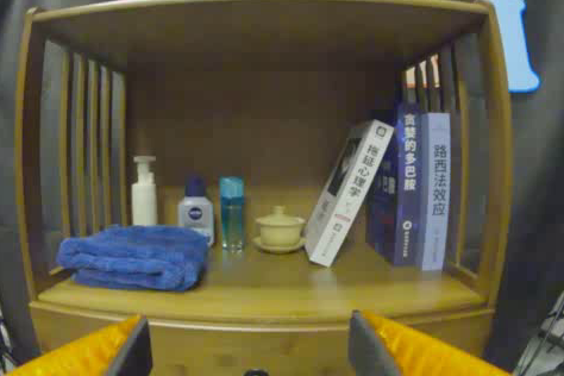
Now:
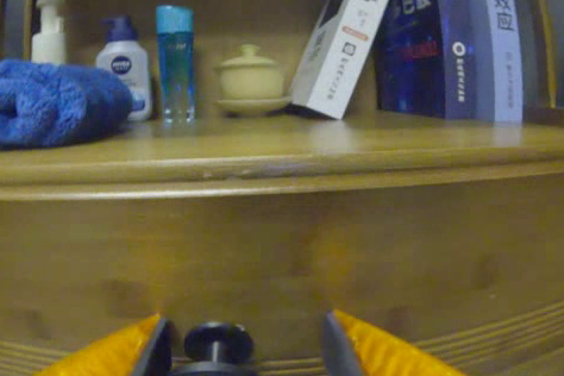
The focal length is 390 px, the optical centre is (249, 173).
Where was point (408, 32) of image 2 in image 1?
[382, 203]
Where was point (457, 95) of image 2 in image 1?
[402, 253]
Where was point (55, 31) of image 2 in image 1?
[148, 183]
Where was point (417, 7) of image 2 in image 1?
[388, 190]
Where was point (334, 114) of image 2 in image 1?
[327, 264]
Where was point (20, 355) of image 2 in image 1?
out of view
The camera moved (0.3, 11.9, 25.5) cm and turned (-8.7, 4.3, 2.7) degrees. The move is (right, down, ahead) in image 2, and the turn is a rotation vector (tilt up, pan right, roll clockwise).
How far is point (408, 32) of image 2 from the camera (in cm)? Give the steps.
Same point in image 1: (382, 203)
Lens distortion: too large to triangulate
Depth ≈ 35.4 cm
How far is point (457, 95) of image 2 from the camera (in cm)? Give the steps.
Same point in image 1: (402, 253)
Lens distortion: too large to triangulate
Depth ≈ 30.5 cm
